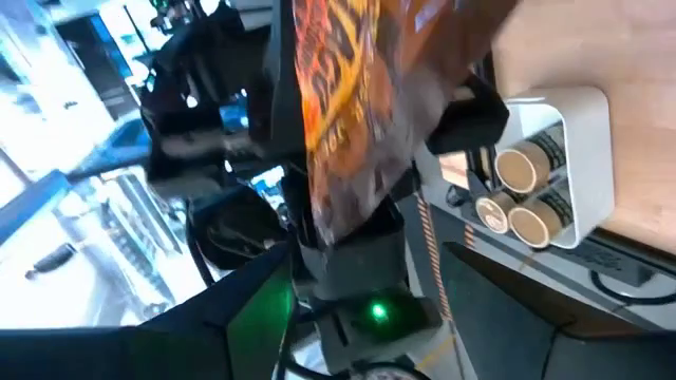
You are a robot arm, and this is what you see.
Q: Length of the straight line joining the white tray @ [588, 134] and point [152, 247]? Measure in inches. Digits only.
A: 183.8
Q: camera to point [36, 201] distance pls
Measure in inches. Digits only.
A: 105.9
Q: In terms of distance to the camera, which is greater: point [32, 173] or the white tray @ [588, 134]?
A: point [32, 173]
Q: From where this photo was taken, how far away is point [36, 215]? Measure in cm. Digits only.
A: 264.7
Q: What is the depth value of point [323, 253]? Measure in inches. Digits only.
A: 6.2
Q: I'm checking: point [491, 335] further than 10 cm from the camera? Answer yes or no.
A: no
